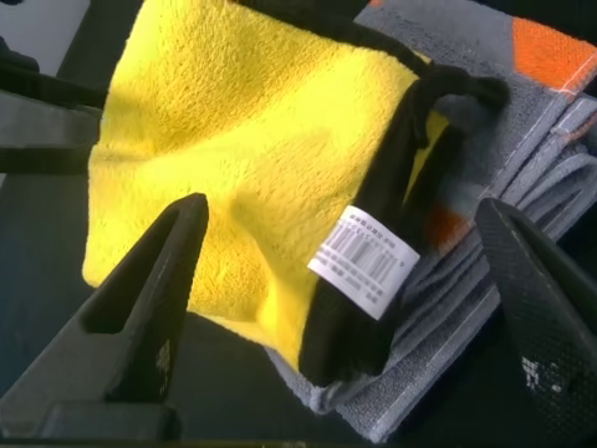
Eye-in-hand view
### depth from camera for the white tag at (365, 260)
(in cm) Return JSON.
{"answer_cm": 12.9}

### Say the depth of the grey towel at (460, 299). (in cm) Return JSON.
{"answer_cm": 17.4}

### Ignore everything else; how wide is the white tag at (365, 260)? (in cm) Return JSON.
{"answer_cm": 2.7}

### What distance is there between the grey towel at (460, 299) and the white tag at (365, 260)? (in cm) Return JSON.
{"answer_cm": 6.8}

